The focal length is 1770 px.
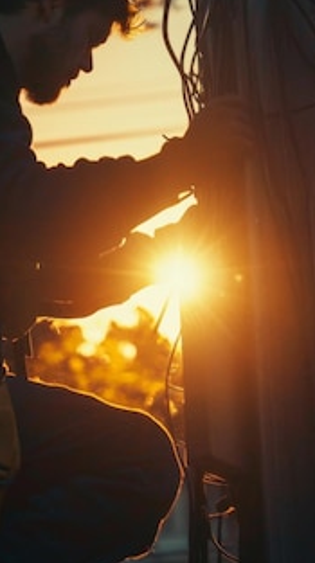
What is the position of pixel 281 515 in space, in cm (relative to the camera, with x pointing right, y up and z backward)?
(31, -58, -445)

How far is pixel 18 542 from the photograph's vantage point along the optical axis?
4247mm

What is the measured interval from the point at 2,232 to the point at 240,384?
28.4 inches

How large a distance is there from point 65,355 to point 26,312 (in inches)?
435

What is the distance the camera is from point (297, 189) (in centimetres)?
456

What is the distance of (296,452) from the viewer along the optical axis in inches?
176

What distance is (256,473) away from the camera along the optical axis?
4.49 meters

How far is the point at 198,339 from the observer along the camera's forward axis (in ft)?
15.0

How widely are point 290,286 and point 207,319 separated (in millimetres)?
235

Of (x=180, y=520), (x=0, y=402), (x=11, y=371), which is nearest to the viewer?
(x=0, y=402)

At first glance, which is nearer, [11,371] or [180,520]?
[11,371]

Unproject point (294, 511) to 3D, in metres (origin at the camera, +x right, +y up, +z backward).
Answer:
(0.34, -0.57, -4.45)

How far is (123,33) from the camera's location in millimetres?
5077

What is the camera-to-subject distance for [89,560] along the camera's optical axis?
439 centimetres

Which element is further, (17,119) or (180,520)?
(180,520)

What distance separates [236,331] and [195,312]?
16 cm

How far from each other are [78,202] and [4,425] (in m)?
0.57

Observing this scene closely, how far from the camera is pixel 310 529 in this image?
4.42 m

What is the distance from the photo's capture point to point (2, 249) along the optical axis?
435 centimetres

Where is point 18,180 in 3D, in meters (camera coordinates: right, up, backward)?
(-0.33, 0.24, -4.22)

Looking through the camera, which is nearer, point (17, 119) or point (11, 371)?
point (17, 119)

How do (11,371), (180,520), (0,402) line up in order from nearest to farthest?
(0,402)
(11,371)
(180,520)

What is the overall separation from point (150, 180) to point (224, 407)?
0.60 meters
